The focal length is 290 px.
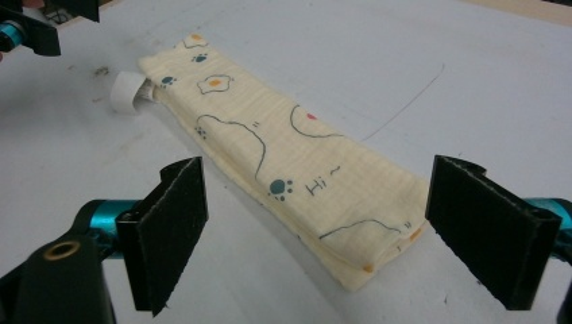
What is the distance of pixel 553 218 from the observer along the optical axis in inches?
2.46

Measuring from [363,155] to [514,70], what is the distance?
0.551 feet

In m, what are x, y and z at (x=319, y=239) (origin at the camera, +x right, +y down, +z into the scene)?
(0.018, 0.043, 0.160)

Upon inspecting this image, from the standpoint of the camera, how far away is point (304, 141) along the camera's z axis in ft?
0.654

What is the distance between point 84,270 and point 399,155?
7.64 inches

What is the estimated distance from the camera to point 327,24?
0.328 metres

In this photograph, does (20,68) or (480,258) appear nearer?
(480,258)

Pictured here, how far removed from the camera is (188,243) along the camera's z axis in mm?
87

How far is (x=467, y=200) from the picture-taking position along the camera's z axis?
3.22 inches

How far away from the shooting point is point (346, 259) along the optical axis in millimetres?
152

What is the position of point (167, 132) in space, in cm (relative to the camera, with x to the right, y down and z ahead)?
(-10.3, -2.5, 25.6)

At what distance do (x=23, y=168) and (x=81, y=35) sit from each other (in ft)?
0.796

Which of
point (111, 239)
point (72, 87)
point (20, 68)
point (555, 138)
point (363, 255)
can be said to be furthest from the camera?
point (20, 68)

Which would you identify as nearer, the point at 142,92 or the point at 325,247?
the point at 325,247

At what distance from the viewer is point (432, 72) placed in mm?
255

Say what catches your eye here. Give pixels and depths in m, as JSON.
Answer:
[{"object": "folded cloth", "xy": [290, 168], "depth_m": 0.186}]

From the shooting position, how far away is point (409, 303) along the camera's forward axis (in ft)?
0.492

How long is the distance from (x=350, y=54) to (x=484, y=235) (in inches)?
9.68
